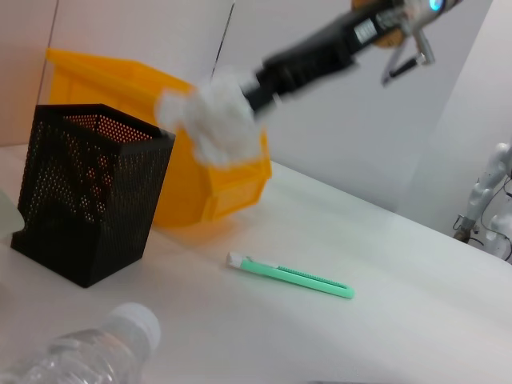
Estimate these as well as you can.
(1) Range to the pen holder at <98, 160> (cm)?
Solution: 32 cm.
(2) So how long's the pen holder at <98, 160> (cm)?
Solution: 13 cm.
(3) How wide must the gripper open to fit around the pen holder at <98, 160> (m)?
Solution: 0.09 m.
